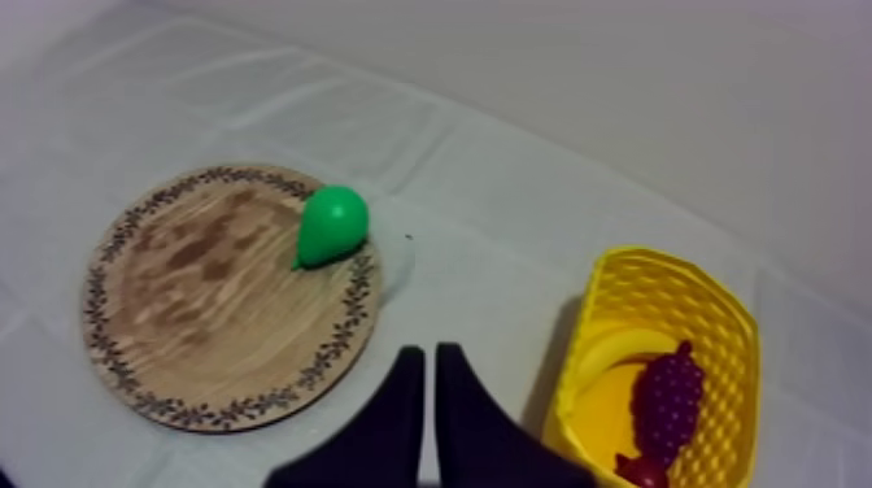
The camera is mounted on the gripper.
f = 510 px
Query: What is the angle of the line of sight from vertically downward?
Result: approximately 39 deg
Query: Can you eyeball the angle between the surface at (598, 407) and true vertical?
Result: approximately 86 deg
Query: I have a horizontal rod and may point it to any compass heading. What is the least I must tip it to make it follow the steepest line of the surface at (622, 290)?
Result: approximately 79 deg
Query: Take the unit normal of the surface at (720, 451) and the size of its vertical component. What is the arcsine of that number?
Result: approximately 13 deg
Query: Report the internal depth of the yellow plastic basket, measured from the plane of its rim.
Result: approximately 4.1 in
